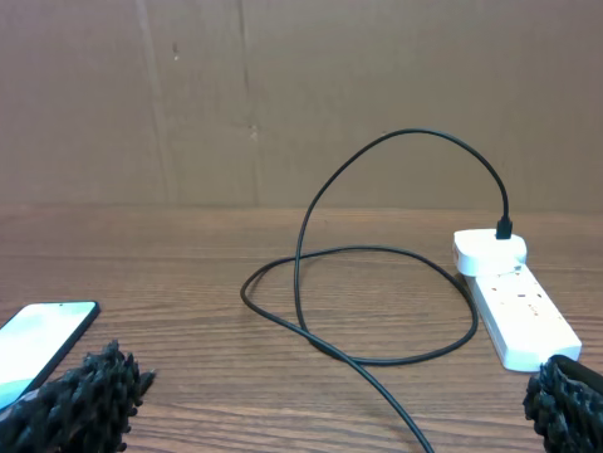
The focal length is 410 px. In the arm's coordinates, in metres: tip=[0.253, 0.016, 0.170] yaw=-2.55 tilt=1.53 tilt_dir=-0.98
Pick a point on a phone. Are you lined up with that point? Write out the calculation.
Phone: pixel (9, 366)
Spot straight below the gripper: below the image
Error right in the image ≈ -0.282 m
Error up in the image ≈ 0.177 m
Image right, in the arm's axes = (cos(yaw), sin(yaw)) = (cos(-2.55), sin(-2.55)) = (-0.830, -0.558)
Image up, in the arm's axes = (-sin(yaw), cos(yaw)) = (0.558, -0.830)
Move = error right * image right + error up * image up = -0.282 * (-0.830, -0.558) + 0.177 * (0.558, -0.830) = (0.333, 0.010) m
New position = tip + move = (0.253, 0.016) + (0.333, 0.010) = (0.586, 0.026) m
Length of the move = sqrt(0.333^2 + 0.010^2) = 0.333 m
Lined up (within 0.02 m)? 0.333 >= 0.02, so no
